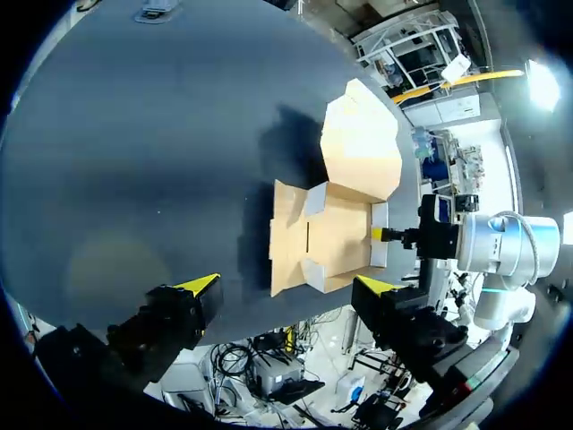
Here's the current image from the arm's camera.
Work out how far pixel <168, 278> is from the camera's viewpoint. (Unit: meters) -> Roughly 0.157 m.
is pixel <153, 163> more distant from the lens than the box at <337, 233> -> No.
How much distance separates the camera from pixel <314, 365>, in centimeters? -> Roughly 131.5 cm.
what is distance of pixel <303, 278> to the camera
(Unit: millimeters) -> Roughly 259 mm.
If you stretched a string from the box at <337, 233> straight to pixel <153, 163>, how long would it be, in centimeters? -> Roughly 28.3 cm.
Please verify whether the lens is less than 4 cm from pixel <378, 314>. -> No.
